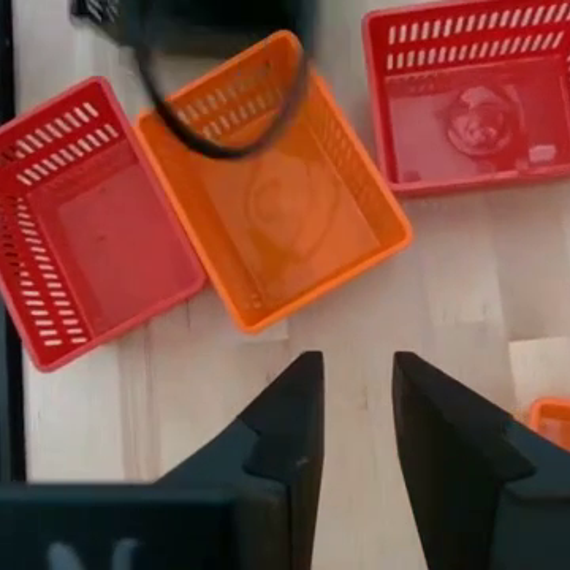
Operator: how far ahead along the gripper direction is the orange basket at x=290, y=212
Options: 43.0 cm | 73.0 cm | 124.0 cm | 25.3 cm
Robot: 25.3 cm
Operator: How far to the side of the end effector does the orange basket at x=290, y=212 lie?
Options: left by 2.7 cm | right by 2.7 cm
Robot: left by 2.7 cm
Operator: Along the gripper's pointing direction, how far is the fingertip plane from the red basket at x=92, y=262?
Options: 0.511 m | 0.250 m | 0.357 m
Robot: 0.250 m
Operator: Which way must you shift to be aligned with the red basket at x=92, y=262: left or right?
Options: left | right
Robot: left
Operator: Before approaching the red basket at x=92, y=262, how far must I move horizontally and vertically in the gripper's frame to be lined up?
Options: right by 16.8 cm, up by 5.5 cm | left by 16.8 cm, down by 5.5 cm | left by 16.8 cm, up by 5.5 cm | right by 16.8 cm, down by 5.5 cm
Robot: left by 16.8 cm, down by 5.5 cm
